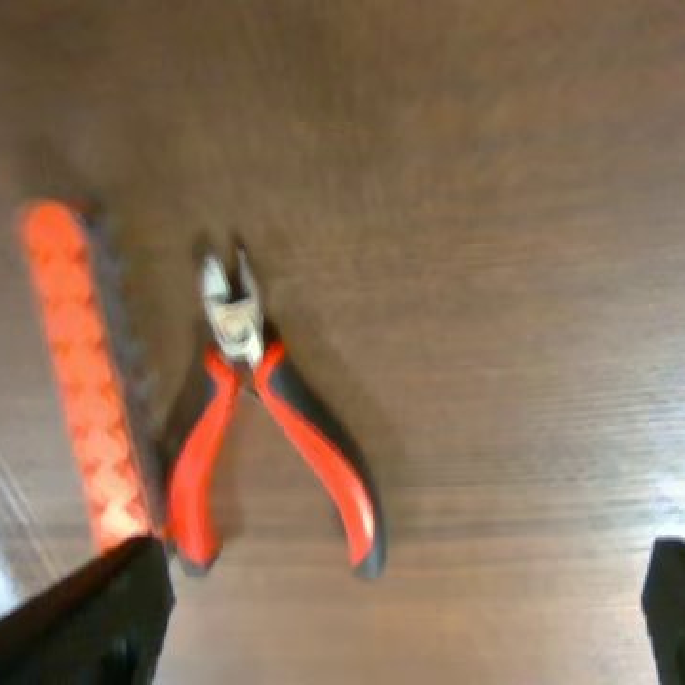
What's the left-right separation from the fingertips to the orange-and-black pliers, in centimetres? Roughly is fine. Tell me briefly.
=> Estimate: 4 cm to the left.
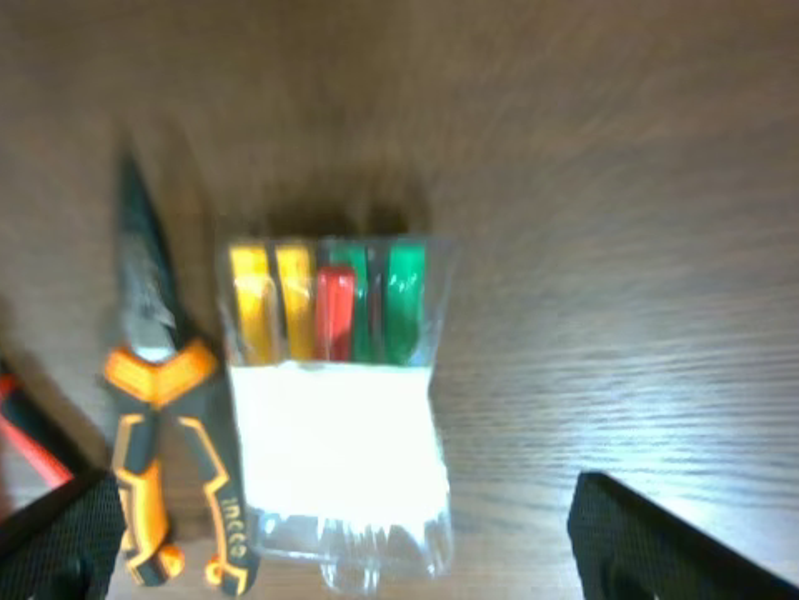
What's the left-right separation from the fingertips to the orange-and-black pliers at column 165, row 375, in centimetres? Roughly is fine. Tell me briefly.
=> Estimate: 6 cm to the left.
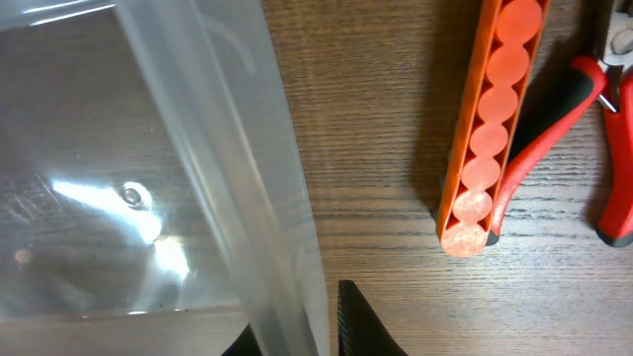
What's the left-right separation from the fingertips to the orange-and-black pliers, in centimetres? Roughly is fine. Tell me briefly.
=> Estimate: 10 cm to the right.
